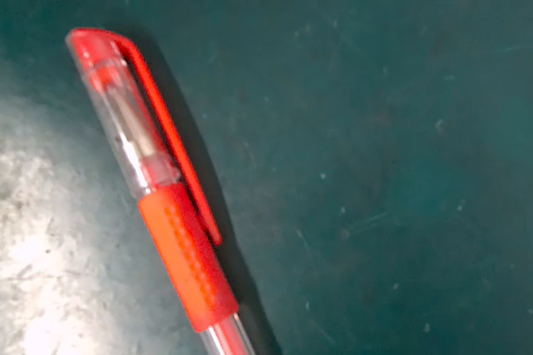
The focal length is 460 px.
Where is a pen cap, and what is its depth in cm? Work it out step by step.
Pixel: (142, 154)
Edges: (85, 29), (158, 188)
Size in the image = sqrt((158 - 85)^2 + (188 - 29)^2) = 175 px
True size: about 3.7 cm
Distance = focal length * true size / size in the image = 460 * 3.7 / 175 = 9.7 cm
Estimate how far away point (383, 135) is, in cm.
10.6
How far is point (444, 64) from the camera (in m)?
0.105
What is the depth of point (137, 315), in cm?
11.1
